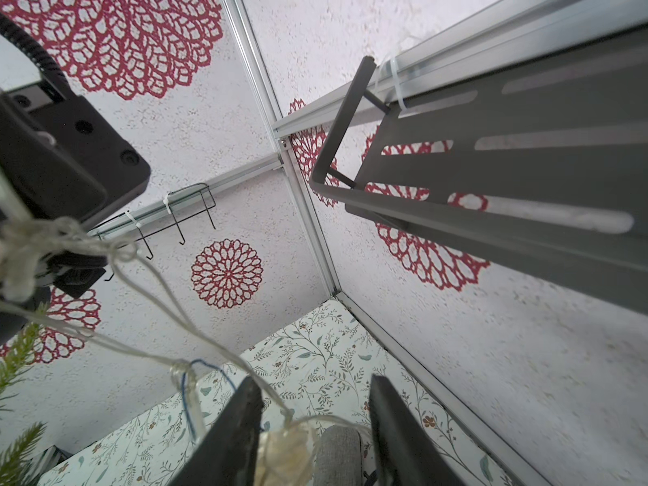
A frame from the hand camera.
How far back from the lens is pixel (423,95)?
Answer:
0.215 m
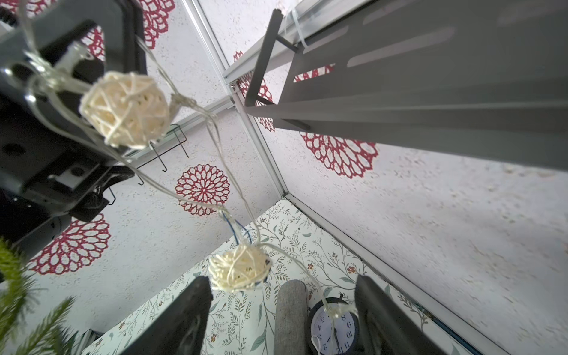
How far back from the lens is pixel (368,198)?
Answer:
0.366 m
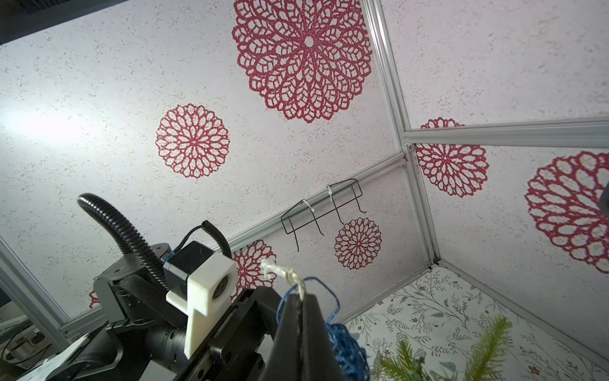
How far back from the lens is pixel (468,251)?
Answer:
0.629 m
